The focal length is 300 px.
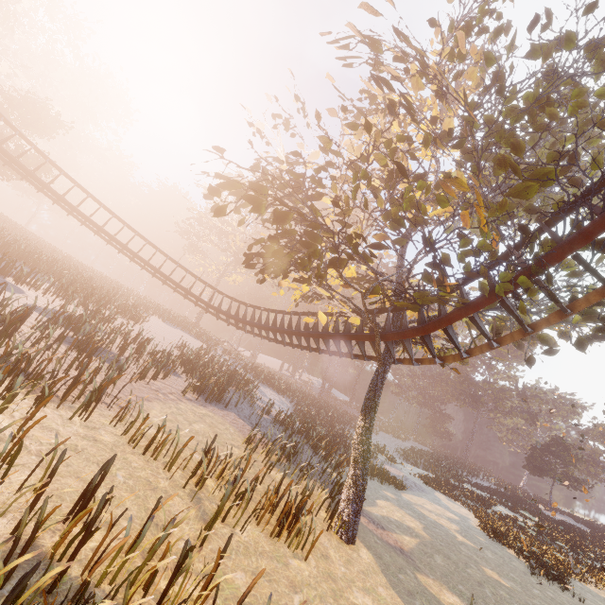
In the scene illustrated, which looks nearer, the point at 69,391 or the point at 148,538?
the point at 148,538

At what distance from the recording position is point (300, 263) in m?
9.16

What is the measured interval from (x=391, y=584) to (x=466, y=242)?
10213 mm

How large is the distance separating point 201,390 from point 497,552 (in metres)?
17.7

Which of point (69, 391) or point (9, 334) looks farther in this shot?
point (9, 334)

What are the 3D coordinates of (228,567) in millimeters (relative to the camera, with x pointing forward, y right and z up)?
(6047, -1483, -5300)

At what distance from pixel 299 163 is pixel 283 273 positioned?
5395 millimetres

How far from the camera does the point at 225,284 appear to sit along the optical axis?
70188 millimetres

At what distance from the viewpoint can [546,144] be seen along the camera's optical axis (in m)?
12.3

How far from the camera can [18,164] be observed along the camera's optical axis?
17.6m

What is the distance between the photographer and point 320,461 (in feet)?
54.6

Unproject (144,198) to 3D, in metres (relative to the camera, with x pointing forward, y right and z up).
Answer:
(77.94, -40.80, 26.67)

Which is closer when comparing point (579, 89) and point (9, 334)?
point (579, 89)

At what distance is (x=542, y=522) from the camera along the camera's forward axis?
1059 inches

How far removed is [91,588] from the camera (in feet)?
13.9

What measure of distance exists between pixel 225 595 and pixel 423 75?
13.9 m

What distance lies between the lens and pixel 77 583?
4.18 meters

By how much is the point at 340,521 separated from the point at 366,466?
1935 millimetres

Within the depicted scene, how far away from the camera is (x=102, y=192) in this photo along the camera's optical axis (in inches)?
2891

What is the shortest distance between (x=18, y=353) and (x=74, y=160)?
59.9 metres

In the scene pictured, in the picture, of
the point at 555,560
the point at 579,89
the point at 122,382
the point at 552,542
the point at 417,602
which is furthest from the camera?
the point at 552,542

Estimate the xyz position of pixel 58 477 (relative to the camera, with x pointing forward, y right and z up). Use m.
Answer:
(5.64, -4.56, -3.27)

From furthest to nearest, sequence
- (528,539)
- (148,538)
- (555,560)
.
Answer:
(528,539) → (555,560) → (148,538)
